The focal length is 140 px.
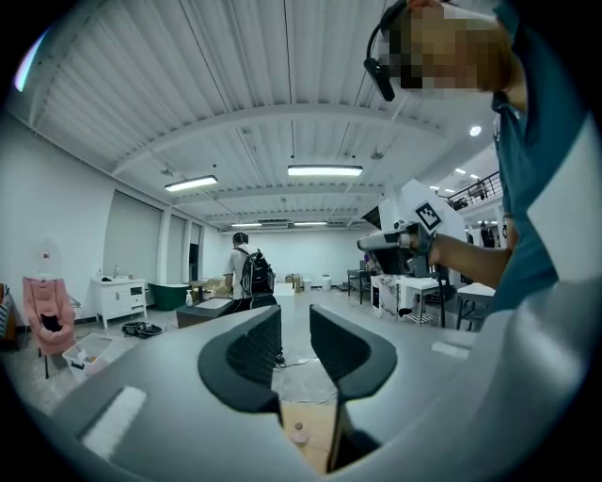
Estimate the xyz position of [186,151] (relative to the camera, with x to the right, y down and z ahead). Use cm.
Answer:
(-177.6, -141.3, 171.0)

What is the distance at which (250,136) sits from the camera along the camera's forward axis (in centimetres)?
170.6

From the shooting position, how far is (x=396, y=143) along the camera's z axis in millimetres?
1755

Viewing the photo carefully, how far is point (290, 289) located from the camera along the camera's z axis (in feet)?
10.40

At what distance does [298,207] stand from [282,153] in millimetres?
2562

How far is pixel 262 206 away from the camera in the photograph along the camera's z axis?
4.43 meters

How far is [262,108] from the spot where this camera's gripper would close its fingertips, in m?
1.93

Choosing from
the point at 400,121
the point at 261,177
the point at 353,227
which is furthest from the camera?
the point at 353,227

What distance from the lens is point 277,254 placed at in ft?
18.42

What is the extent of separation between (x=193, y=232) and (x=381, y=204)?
6440 mm

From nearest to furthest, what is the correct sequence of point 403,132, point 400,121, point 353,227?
point 400,121 < point 403,132 < point 353,227

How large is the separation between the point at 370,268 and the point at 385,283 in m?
1.43

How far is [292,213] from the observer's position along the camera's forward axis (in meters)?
4.96

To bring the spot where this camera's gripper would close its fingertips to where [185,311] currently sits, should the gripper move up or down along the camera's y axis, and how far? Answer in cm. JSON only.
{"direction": "down", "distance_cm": 64.0}

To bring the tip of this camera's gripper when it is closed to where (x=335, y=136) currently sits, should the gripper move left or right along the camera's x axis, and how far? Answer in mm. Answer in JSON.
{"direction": "right", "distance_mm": 530}

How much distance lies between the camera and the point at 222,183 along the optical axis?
285.7cm

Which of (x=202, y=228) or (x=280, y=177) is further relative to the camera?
(x=202, y=228)

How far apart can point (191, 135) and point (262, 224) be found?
4.15 m

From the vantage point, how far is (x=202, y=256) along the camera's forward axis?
481.1 cm

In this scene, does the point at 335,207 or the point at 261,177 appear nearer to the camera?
the point at 261,177

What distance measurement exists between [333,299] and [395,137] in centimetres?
427.5

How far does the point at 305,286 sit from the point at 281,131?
16.886 feet

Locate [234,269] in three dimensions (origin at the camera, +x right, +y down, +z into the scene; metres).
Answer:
(-0.684, 0.330, 1.451)

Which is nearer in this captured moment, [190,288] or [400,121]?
[400,121]

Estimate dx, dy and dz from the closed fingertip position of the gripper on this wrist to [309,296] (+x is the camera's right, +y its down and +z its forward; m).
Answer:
(0.412, 1.928, 4.638)

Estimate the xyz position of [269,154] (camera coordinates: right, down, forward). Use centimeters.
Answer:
(-46.8, -139.7, 212.7)

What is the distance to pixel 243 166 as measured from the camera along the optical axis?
2.35m
